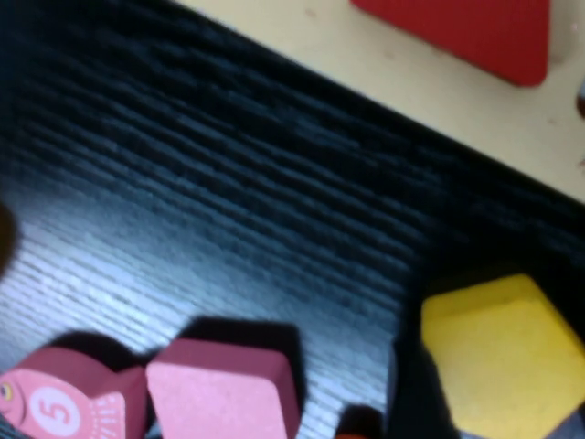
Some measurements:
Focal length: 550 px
Question: Find the real distance, not the image one, between pixel (464, 83) and the pentagon at pixel (498, 352). (Unit: meters) Reply in plain English.
Answer: It comes to 0.05 metres.

Question: Calculate the distance from pixel (198, 198) to pixel (452, 100). (Unit: meters) Reply in plain English.
Answer: ~0.06 metres

Question: What's the range from the camera to the pentagon at pixel (498, 352) (meters)? Reply in plain English.
Answer: It's about 0.11 metres away.

Question: Measured from the camera, is pixel (353, 304) farther than pixel (469, 305)?
Answer: yes

Question: Quick one: depth of pixel (475, 385) (meters)? Reply in plain English.
Answer: That's 0.11 metres.

Question: When you look at this picture and think about how far things are from the camera, which would you say is nearer, pixel (452, 100) or pixel (198, 198)? Reply in plain English.
Answer: That would be pixel (452, 100).

Question: Pixel (249, 39) — depth (meters)? Reply in plain English.
Answer: 0.12 metres.

Question: Can you estimate how far pixel (475, 385) is from pixel (353, 304) (meters)? Reply in plain English.
Answer: 0.03 metres or so.

